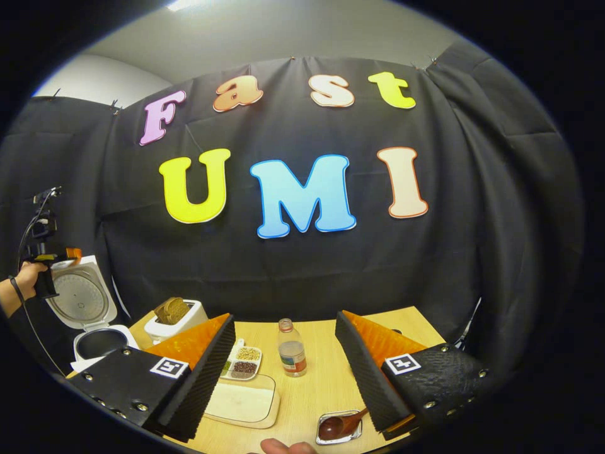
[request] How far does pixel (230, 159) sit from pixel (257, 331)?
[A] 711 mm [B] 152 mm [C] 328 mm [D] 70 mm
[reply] A
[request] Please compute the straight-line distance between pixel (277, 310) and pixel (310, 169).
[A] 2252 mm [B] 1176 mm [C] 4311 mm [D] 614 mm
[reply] D
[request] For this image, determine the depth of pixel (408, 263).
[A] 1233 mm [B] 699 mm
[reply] B
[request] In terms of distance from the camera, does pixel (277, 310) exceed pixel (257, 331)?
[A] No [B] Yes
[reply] B
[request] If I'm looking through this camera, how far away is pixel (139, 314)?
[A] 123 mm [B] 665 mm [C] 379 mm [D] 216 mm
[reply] B
